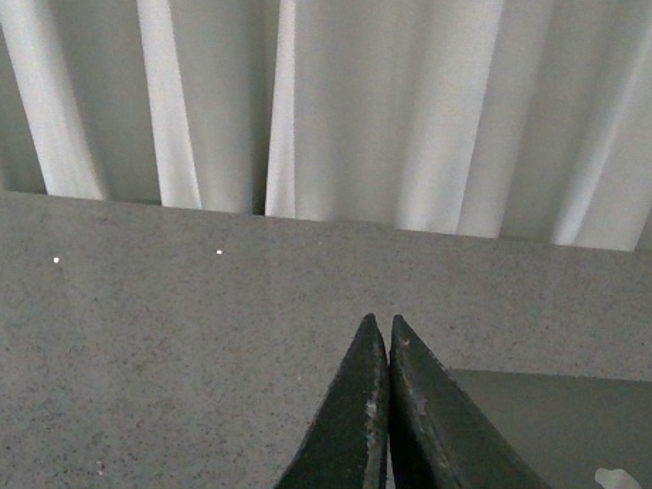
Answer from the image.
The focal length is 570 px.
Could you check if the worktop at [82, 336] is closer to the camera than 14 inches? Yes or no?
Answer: no
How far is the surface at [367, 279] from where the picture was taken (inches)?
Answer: That's 23.0 inches.
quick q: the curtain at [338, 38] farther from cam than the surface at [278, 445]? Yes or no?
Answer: yes
